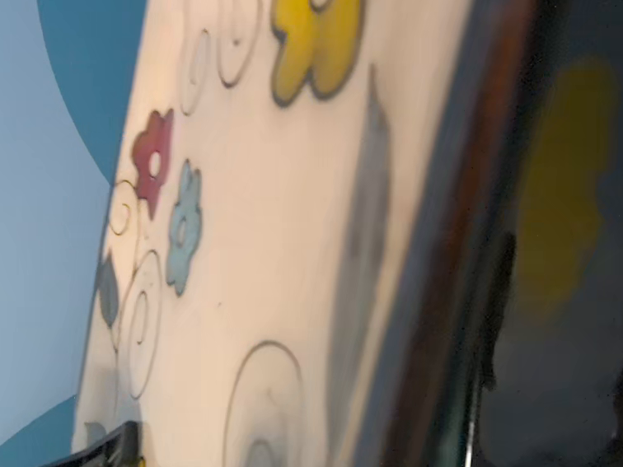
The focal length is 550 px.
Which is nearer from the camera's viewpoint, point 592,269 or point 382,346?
point 382,346

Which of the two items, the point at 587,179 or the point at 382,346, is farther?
the point at 587,179

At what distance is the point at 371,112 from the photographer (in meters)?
0.074

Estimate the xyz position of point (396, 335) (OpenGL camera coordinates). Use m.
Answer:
(0.009, -0.010, -0.064)

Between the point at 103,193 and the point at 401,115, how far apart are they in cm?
64.4

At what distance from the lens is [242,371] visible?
0.100 m

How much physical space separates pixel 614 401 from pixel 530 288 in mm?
31

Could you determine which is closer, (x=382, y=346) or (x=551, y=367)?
(x=382, y=346)

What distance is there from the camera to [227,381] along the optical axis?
0.346 feet

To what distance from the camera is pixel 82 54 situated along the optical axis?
602mm

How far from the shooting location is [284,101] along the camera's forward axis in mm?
97

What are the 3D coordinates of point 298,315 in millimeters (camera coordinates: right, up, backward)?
(-2, -11, -85)

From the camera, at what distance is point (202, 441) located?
113mm

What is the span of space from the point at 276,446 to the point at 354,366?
2.2 centimetres

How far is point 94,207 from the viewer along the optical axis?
0.650 metres

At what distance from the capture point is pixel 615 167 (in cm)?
11.3

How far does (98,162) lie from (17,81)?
12.3 cm

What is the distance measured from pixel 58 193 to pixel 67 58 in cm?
14.5

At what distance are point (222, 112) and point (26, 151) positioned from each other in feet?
1.820

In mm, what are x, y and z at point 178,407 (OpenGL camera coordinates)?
(-32, -38, -130)

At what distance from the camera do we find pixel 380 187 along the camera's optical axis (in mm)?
71
